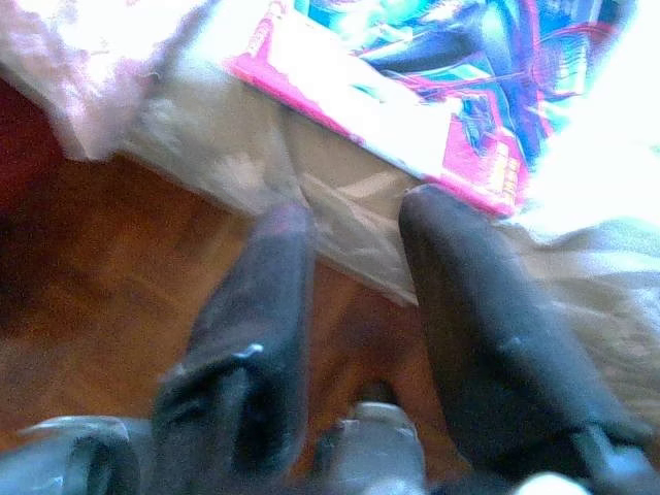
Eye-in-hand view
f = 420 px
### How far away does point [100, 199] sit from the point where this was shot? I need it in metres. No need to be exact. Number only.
0.84

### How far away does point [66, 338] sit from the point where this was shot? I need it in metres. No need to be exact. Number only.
0.85

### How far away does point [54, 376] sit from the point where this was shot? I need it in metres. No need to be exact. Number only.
0.84

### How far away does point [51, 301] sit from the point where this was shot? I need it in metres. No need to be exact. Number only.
0.85

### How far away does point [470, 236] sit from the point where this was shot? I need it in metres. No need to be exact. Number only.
0.07

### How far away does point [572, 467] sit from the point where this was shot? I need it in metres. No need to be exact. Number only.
0.06

